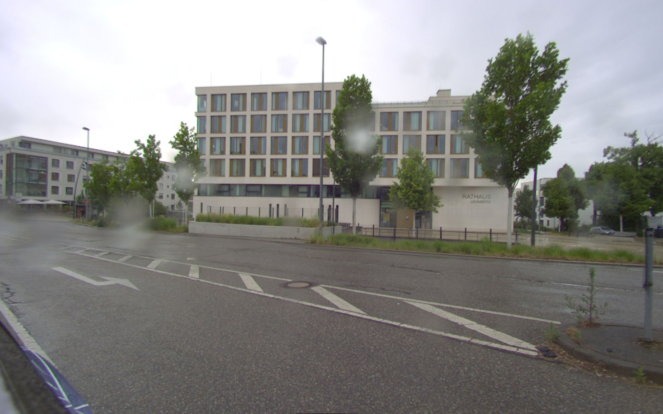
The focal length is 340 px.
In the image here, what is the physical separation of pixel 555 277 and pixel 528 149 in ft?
25.6

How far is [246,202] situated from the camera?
5231 centimetres

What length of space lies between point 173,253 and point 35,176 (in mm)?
87944

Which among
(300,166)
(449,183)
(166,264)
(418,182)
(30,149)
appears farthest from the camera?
(30,149)

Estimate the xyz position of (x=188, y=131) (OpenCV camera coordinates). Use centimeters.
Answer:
(-970, -505, 2423)

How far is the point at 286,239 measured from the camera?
18.2 meters

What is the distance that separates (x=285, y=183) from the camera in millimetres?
51388

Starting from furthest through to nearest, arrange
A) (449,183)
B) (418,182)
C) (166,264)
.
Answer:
(449,183), (418,182), (166,264)

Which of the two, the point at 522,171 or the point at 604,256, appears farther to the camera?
the point at 522,171

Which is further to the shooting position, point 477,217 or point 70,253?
point 477,217

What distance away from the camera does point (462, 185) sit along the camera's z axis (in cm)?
4761

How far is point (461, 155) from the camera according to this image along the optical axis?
4762 centimetres

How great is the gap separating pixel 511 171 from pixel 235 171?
45565mm

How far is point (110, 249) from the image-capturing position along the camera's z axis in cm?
1426

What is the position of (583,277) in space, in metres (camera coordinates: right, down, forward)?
(5.75, 1.57, 7.71)

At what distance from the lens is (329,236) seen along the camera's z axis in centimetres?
1885

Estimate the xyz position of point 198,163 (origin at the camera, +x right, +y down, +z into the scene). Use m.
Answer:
(-8.99, -2.87, 24.12)

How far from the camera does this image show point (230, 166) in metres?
52.9

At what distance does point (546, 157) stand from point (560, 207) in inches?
1457

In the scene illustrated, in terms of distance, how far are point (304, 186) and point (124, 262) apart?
4160 centimetres

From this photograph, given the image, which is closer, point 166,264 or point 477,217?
point 166,264

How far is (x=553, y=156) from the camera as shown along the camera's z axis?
12.7 m

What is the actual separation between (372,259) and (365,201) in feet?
134
